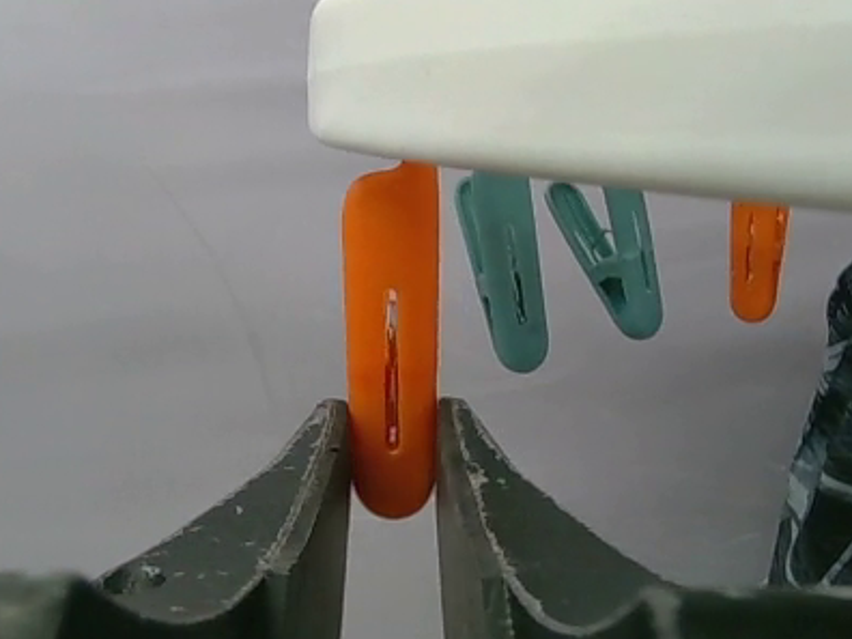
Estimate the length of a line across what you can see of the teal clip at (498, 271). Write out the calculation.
Actual span ~ 1.7 cm
Endpoints: (473, 275), (540, 267)
Span in pixels = sqrt((540 - 473)**2 + (275 - 267)**2) = 67 px
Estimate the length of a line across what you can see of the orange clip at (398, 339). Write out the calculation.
Actual span ~ 1.4 cm
Endpoints: (347, 339), (437, 339)
Span in pixels = 437 - 347 = 90 px
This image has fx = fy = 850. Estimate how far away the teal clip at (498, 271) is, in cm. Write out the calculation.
Distance = focal length * actual span / span in pixels = 850 * 1.7 / 67 = 21.6 cm
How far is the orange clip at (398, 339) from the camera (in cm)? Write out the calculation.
Distance = focal length * actual span / span in pixels = 850 * 1.4 / 90 = 13.2 cm
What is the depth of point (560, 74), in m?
0.09
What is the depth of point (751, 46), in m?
0.08
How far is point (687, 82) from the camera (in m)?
0.08
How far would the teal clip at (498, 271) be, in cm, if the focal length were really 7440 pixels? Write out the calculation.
Distance = focal length * actual span / span in pixels = 7440 * 1.7 / 67 = 188.8 cm
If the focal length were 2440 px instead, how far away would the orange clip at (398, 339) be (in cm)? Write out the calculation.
Distance = focal length * actual span / span in pixels = 2440 * 1.4 / 90 = 38.0 cm
